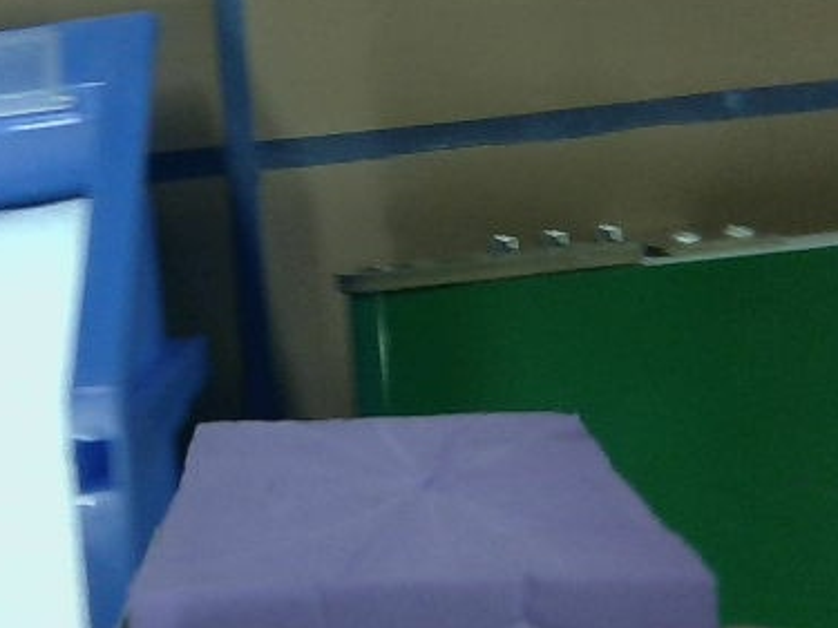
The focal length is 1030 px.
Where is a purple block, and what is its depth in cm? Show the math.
Pixel: (584, 620)
Edges: (139, 575), (709, 575)
Size in the image = 709 - 139 = 570 px
True size ≈ 6.3 cm
Depth = focal length * true size / size in the image = 1030 * 6.3 / 570 = 11.4 cm
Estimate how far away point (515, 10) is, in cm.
34.5
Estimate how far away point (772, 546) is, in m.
0.277
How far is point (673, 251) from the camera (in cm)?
28.0
